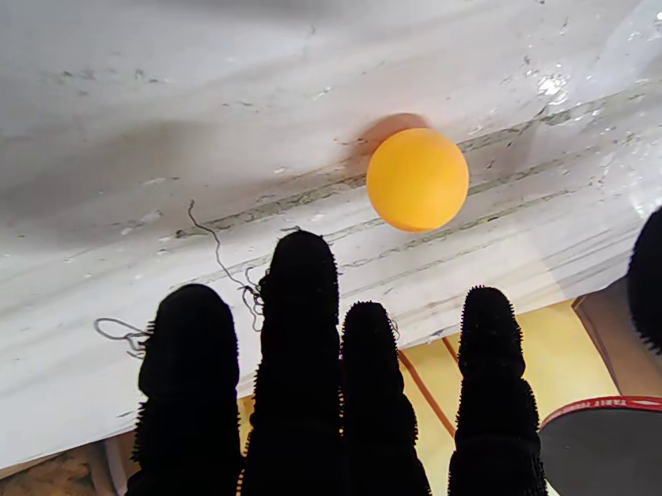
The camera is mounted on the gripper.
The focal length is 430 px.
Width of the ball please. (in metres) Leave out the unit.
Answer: 0.039
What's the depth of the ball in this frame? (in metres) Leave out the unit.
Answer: 0.154
